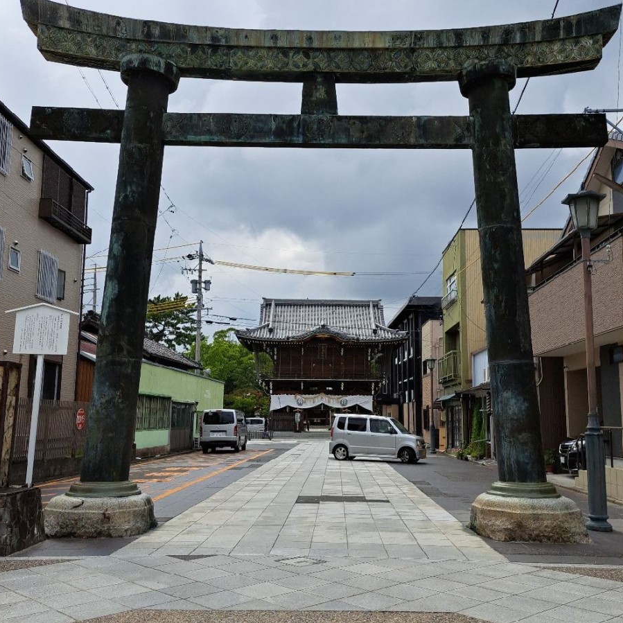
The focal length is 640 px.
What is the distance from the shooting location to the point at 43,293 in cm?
1939

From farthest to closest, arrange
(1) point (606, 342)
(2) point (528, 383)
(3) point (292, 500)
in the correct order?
(1) point (606, 342) > (3) point (292, 500) > (2) point (528, 383)

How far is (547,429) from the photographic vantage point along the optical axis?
19.5 meters

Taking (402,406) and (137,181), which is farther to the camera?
(402,406)

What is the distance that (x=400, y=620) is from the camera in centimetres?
472

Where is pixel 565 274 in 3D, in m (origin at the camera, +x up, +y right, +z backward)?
(0.93, 6.31, -15.72)

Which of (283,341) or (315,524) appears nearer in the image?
(315,524)

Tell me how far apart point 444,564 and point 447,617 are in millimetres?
1887

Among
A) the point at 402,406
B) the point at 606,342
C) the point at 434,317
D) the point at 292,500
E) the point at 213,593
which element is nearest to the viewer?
the point at 213,593

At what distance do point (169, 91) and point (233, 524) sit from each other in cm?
633

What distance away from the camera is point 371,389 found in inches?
2039

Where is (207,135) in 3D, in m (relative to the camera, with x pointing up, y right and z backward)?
(2.48, -1.46, -9.03)

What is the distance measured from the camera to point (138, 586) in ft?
18.7

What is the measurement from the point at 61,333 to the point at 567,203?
8280 millimetres

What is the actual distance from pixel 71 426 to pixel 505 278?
1348 centimetres

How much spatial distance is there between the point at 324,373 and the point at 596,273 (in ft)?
129

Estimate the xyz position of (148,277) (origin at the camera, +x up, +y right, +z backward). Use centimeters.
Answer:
(46, -222, -874)

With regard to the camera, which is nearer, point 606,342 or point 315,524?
point 315,524

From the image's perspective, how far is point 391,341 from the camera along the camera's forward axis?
51373mm

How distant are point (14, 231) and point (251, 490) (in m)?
10.0

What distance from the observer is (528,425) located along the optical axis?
26.3ft

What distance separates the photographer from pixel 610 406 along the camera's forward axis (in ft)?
55.0

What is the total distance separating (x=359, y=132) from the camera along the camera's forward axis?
29.5ft
